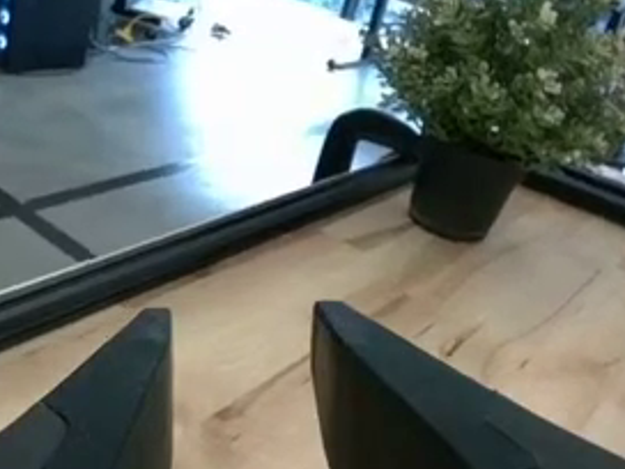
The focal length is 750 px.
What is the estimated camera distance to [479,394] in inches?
3.14

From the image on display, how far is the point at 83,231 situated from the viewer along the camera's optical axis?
82.48 inches

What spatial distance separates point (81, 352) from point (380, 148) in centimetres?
45.8

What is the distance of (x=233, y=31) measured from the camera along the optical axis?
14.701 feet

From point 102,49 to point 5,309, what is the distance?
11.981ft

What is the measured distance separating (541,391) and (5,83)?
2.999 m

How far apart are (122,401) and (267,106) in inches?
140.71

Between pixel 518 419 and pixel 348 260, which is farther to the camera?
pixel 348 260

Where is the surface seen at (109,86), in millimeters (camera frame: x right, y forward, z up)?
(-925, 3278, 676)

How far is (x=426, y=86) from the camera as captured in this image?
21.97 inches

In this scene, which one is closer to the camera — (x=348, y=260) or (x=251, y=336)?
(x=251, y=336)

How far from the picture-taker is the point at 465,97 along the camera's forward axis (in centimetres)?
53.9

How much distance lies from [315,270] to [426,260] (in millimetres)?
100

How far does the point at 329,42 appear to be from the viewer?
14.860 feet

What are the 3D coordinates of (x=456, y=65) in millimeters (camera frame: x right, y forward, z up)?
(97, 545, 119)

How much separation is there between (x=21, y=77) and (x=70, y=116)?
1.566ft

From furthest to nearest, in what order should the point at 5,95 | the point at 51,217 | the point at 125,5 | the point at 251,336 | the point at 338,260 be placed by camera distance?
the point at 125,5 → the point at 5,95 → the point at 51,217 → the point at 338,260 → the point at 251,336

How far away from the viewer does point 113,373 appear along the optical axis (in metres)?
0.079

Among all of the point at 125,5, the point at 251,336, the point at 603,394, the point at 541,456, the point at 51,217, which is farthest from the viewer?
the point at 125,5

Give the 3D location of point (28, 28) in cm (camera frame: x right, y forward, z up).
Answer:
(-123.9, 308.1, 90.5)

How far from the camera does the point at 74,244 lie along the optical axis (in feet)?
6.619

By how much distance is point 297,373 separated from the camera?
0.408 m

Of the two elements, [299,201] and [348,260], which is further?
[299,201]
